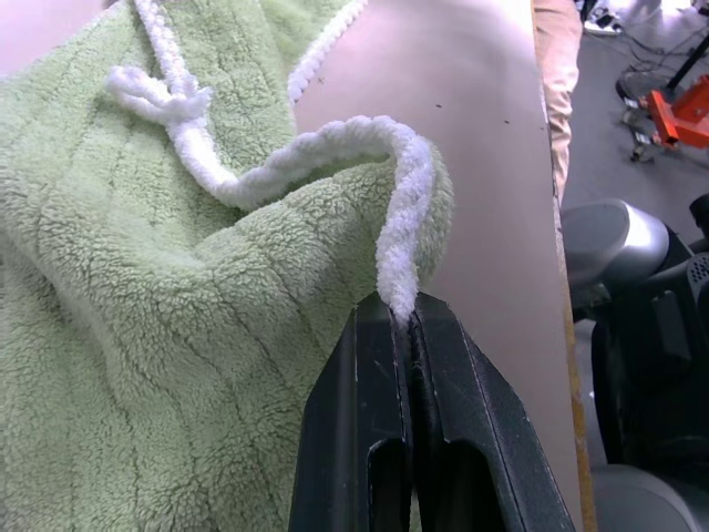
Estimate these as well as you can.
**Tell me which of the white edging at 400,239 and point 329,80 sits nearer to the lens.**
the white edging at 400,239

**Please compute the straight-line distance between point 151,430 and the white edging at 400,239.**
about 6.5 centimeters

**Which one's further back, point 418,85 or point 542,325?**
point 418,85

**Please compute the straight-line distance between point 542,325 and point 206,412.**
about 11.1 centimeters

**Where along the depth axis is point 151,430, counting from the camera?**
about 9.0 centimeters

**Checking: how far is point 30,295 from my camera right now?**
about 9.8 centimeters

